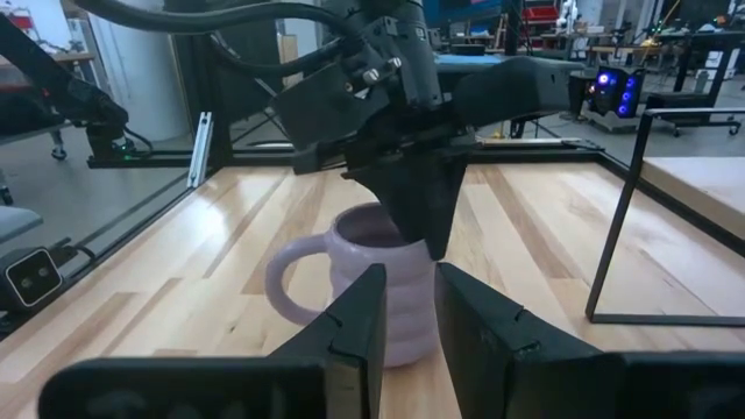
How far is the handle seen at column 306, row 246 beyond where the jaws currently end, along the gripper axis?
=> 0.135 m
Is the fingertip distance to the lilac mug seen at column 408, row 262 shorter than 0.09 m?
=> no
Do we move right or left to line up with the handle seen at column 306, row 246?
=> left
